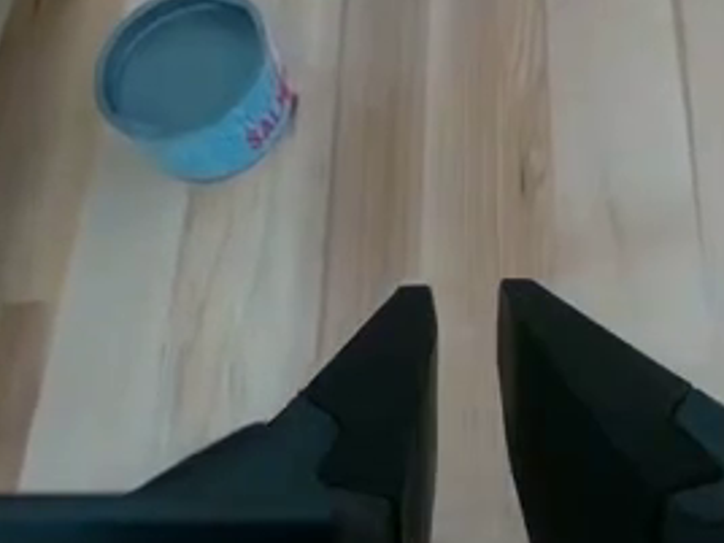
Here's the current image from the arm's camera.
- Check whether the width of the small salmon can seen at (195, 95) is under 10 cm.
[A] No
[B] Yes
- [B]
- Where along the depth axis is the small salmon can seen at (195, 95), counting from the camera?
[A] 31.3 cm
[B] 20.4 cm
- [A]
